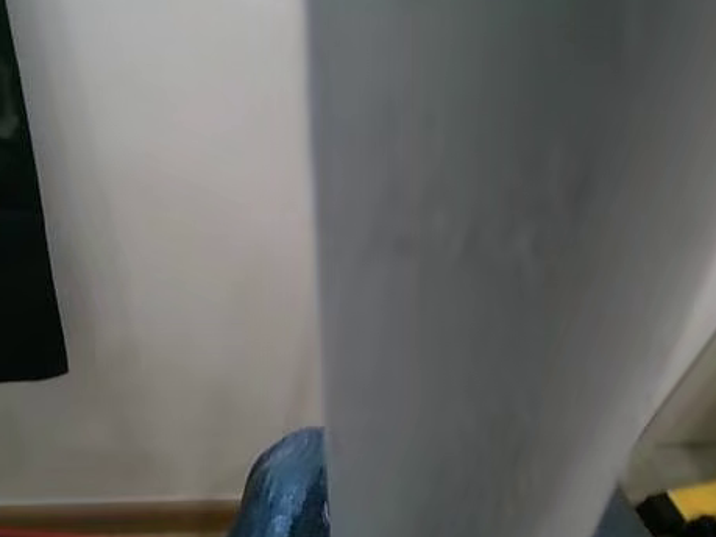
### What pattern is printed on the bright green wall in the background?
The wall is plain and off-white, not green.

### In the actual world, the point near x=517, y=272 is how far from point x=70, y=358, in m? No need to be exact.
0.67 m.

### What depth does the camera see the point near x=517, y=272 at, in m? No need to be exact.
0.05 m.

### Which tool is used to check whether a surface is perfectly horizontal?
A spirit level.

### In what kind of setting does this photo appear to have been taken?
Indoors, near a plain wall.

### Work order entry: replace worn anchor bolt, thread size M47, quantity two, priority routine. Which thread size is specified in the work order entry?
M47

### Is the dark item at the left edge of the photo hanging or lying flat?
It appears to be hanging.

